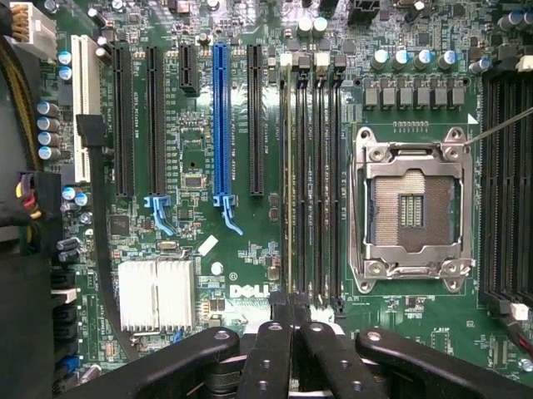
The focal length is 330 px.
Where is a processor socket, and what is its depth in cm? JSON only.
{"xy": [410, 190], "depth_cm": 20.1}
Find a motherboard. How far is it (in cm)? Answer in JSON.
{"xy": [289, 151], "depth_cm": 20.0}
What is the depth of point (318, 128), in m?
0.202
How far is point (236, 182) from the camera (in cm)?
20.5
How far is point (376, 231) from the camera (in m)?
0.202
